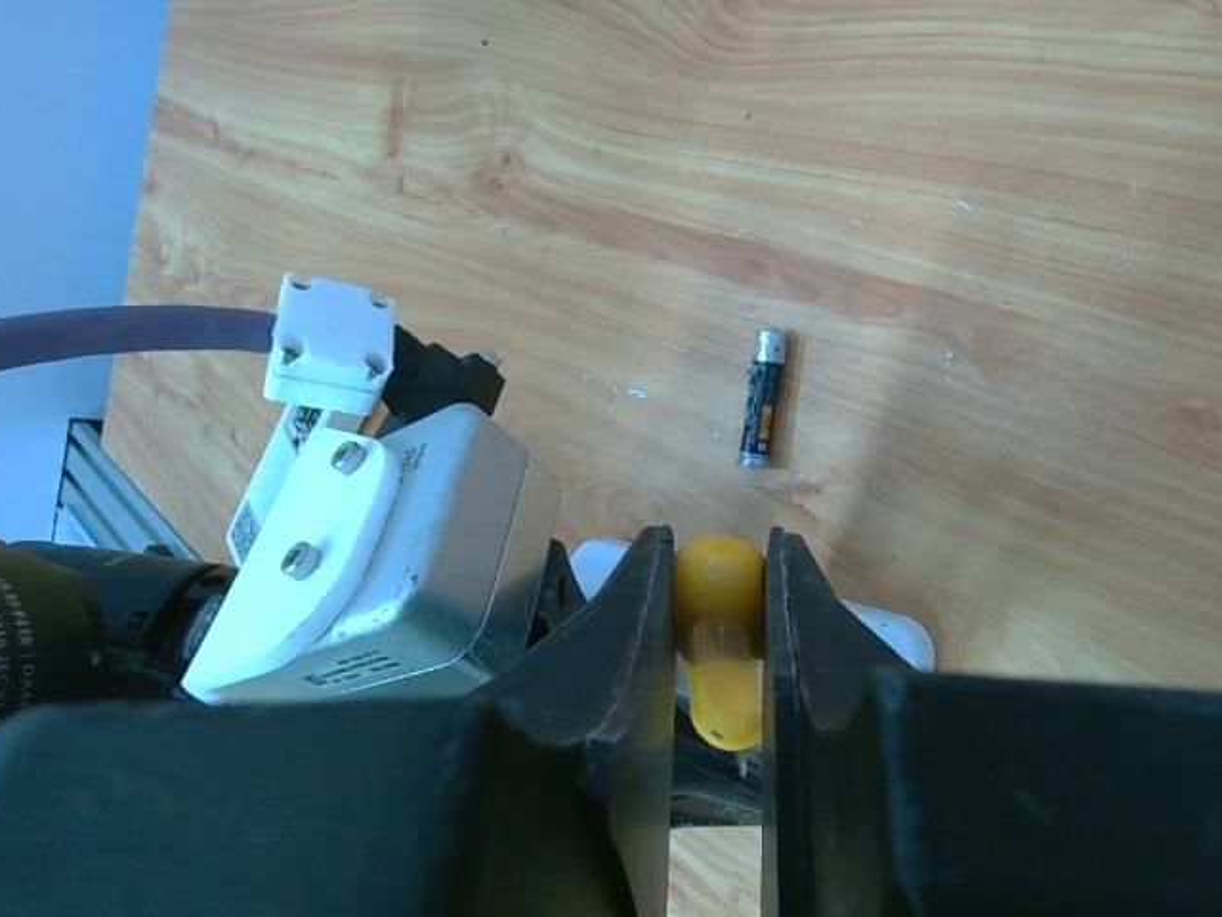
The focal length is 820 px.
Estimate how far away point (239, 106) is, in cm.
49.6
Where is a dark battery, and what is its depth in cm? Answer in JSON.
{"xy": [766, 386], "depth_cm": 25.2}
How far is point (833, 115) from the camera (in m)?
0.248
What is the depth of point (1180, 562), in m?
0.190
